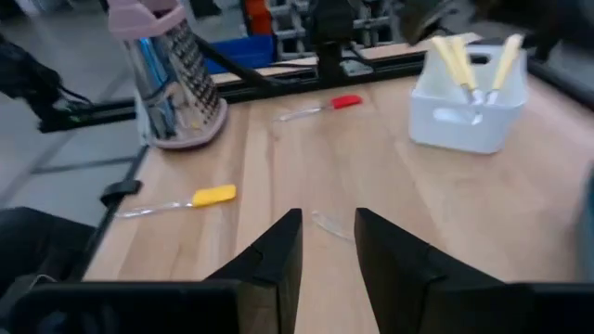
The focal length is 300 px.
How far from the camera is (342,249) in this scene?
1.112 feet

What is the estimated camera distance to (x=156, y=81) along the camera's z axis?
45.3 cm

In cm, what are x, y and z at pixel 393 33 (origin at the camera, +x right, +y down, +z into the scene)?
(66.7, -94.9, 210.3)

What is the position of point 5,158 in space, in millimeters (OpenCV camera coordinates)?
(-2240, -80, 2275)

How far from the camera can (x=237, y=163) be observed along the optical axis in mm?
480

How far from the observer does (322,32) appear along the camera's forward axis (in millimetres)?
549

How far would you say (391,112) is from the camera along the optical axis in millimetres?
531

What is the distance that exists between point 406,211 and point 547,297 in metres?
0.349

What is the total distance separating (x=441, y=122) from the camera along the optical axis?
412 millimetres

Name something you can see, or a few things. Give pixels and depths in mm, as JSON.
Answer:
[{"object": "white tub", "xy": [469, 117], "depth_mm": 389}, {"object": "table", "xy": [390, 194], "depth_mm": 389}, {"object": "grater", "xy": [166, 85], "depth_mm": 460}, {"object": "yellow spatula", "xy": [217, 195], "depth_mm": 425}, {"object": "red spatula", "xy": [347, 101], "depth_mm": 567}]

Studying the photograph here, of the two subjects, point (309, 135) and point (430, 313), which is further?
point (309, 135)

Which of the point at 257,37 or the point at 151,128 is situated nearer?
the point at 151,128

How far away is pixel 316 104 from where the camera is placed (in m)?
0.589

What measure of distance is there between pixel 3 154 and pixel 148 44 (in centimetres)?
283.2

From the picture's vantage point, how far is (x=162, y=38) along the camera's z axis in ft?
1.388

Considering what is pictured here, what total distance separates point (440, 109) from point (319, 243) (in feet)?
0.787

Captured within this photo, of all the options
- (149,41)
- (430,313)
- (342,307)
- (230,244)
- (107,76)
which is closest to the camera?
(430,313)

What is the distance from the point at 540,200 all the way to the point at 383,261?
14.92 inches
